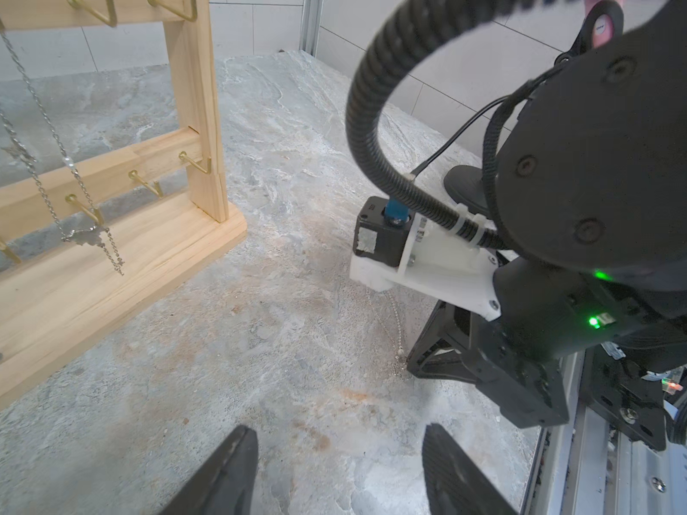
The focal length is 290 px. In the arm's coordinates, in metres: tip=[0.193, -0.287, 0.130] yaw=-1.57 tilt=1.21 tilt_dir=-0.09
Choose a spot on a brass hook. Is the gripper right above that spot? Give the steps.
Brass hook: pixel (113, 22)
Going straight down, the gripper lands at: (301, 487)
Gap right in the image ≈ -0.125 m
Gap up in the image ≈ 0.155 m
Image right, in the arm's axes = (cos(yaw), sin(yaw)) = (cos(-1.57), sin(-1.57)) = (0.001, -1.000)
Image up, in the arm's axes = (-sin(yaw), cos(yaw)) = (1.000, 0.001)
Move = gap right × image right + gap up × image up = -0.125 × (0.001, -1.000) + 0.155 × (1.000, 0.001) = (0.155, 0.125) m
New position = tip + move = (0.193, -0.287) + (0.155, 0.125) = (0.348, -0.162) m
Distance to move = √(0.155² + 0.125²) = 0.199 m
Lined up (within 0.02 m)? 0.199 ≥ 0.02, so no
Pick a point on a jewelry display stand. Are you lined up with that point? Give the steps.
Jewelry display stand: pixel (41, 312)
Going straight down, the gripper lands at: (301, 487)
Gap right in the image ≈ -0.190 m
Gap up in the image ≈ 0.088 m
Image right, in the arm's axes = (cos(yaw), sin(yaw)) = (cos(-1.57), sin(-1.57)) = (0.001, -1.000)
Image up, in the arm's axes = (-sin(yaw), cos(yaw)) = (1.000, 0.001)
Move = gap right × image right + gap up × image up = -0.190 × (0.001, -1.000) + 0.088 × (1.000, 0.001) = (0.088, 0.190) m
New position = tip + move = (0.193, -0.287) + (0.088, 0.190) = (0.281, -0.097) m
Distance to move = √(0.088² + 0.190²) = 0.209 m
Lined up (within 0.02 m)? 0.209 ≥ 0.02, so no
